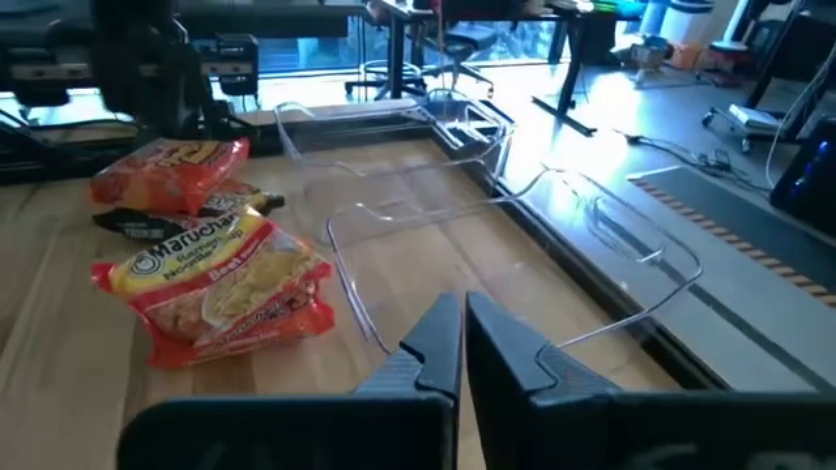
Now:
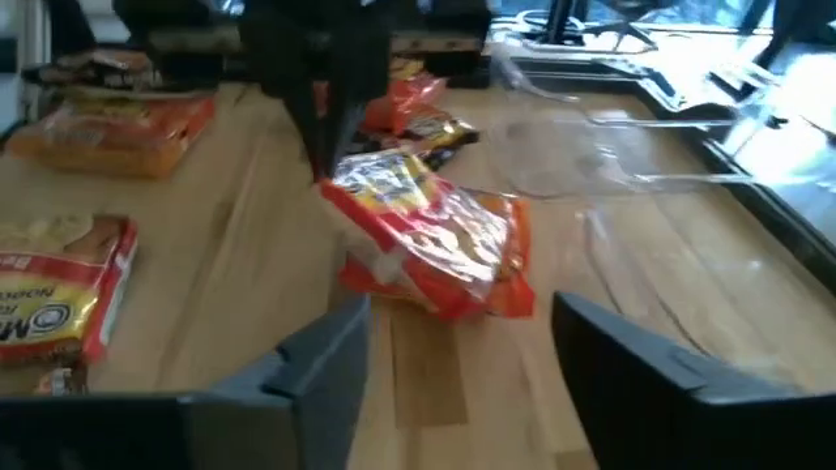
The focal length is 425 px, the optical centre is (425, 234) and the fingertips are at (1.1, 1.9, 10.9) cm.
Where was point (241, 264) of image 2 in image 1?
[24, 377]
